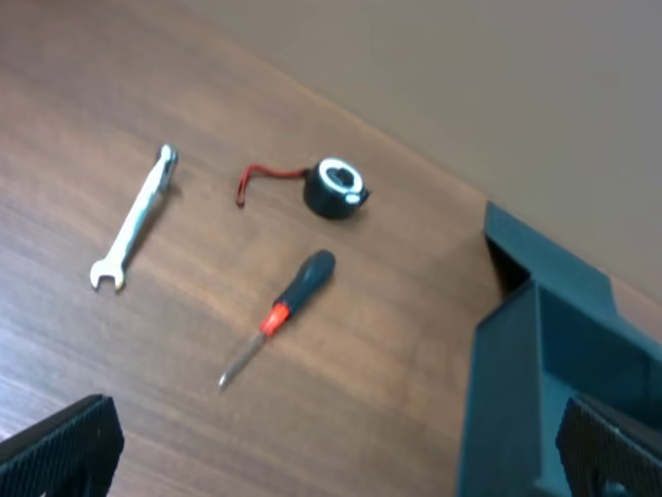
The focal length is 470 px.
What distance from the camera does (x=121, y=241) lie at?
1.064 feet

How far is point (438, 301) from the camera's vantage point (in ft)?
1.429

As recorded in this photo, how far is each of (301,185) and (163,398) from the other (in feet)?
0.830

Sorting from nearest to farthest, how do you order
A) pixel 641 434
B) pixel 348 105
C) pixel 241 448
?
pixel 641 434, pixel 241 448, pixel 348 105

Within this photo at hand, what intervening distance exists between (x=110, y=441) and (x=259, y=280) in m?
0.269

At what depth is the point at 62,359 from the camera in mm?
264

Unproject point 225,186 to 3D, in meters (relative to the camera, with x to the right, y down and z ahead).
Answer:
(-0.093, -0.055, 0.416)

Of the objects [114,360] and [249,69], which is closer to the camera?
[114,360]

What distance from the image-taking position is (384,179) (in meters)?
0.538

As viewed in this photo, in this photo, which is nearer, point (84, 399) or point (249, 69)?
point (84, 399)

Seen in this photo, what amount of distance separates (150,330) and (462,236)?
35.6 cm

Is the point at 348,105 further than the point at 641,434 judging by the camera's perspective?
Yes

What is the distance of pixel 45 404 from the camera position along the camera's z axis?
246 millimetres

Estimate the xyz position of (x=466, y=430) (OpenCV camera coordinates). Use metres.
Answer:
(0.102, 0.136, 0.345)

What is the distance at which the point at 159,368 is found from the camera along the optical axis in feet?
0.931

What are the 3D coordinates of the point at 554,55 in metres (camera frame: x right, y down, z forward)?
(0.249, -0.214, 0.511)

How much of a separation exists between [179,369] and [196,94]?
0.312 metres

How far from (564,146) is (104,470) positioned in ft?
1.976

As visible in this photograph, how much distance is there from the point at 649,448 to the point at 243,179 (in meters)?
0.390

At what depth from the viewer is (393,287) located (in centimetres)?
42.3

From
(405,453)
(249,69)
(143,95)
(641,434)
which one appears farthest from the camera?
(249,69)

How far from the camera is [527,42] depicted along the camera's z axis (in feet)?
1.679

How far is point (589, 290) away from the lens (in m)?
0.572
